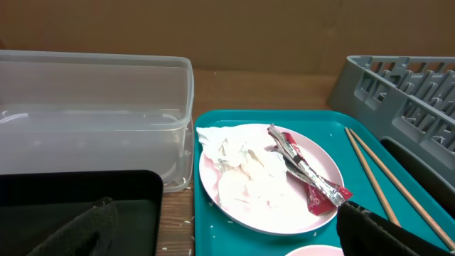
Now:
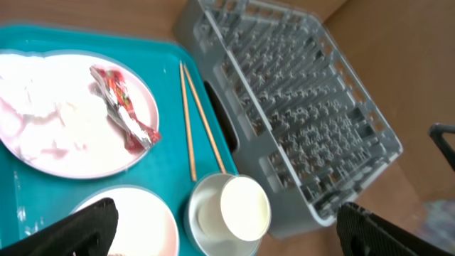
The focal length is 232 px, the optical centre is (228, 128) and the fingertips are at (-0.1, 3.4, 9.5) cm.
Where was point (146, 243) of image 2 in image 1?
out of view
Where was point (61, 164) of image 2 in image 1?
[250, 217]
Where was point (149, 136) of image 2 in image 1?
[339, 191]
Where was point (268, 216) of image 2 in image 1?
out of view
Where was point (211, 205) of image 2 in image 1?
out of view
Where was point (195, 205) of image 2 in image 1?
out of view
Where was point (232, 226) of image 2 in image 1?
out of view
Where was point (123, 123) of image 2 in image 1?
[306, 176]
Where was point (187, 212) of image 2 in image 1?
out of view
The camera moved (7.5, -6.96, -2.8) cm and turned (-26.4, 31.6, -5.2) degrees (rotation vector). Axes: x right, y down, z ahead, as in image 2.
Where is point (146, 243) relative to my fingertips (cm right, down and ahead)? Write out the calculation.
Same point in image 1: out of view, so can't triangulate
Depth ≈ 27.3 cm
Right of the camera ≈ -9.7 cm
Down from the camera ≈ 13.7 cm
Offset = (right, down, depth) - fingertips = (-9.7, 13.7, 27.3) - (-0.1, 3.4, 9.5) = (-9.6, 10.3, 17.8) cm
Between the fingers? no
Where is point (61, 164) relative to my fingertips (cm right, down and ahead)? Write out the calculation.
Same point in image 1: (250, 217)
Lens distortion: small
With the camera's turn undone = (250, 217) rotated by (26.4, -31.6, 5.2) degrees = (111, 102)
Shift in y = 102 - 164 = -62 px
Pixels from centre = 102 - 128 = -26 px
Depth = (focal length * move down - pixels from centre * move ahead) / shift = (232 * (-6.96) - (-26) * (-2.8)) / (-62) = (-1614.72 - 72.8) / (-62) = -1687.52 / (-62) = 27.2 cm
Right of the camera ≈ -19.9 cm
Down from the camera ≈ 4.2 cm
Offset = (right, down, depth) - fingertips = (-19.9, 4.2, 27.2) - (-0.1, 3.4, 9.5) = (-19.8, 0.8, 17.7) cm
Between the fingers? no
